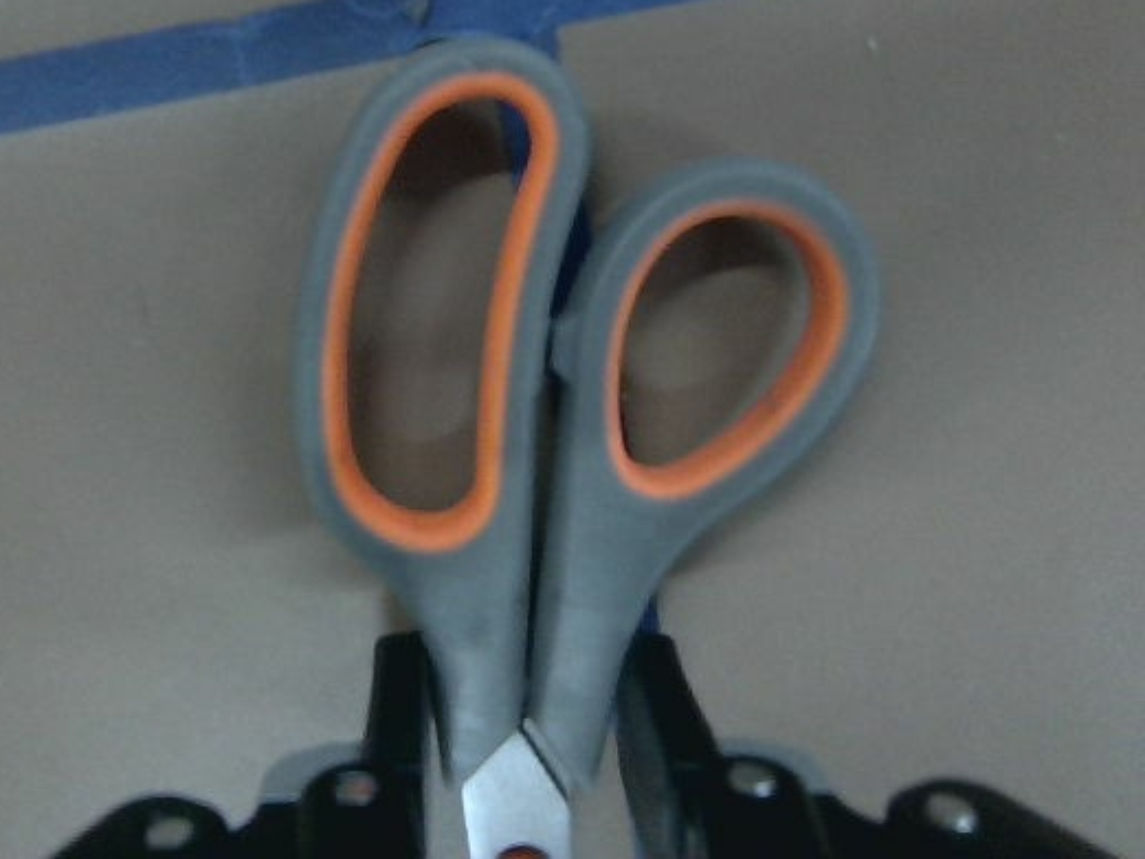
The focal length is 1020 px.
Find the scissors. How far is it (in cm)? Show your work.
Location: (526, 673)
Opposite edges: (301, 308), (689, 546)
Size in pixels = sqrt((689 - 301)^2 + (546 - 308)^2) = 455 px
Physical size ≈ 6.5 cm
Depth = focal length * physical size / size in pixels = 1020 * 6.5 / 455 = 14.6 cm
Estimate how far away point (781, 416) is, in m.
0.15
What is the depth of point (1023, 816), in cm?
10.4
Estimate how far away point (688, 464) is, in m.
0.15
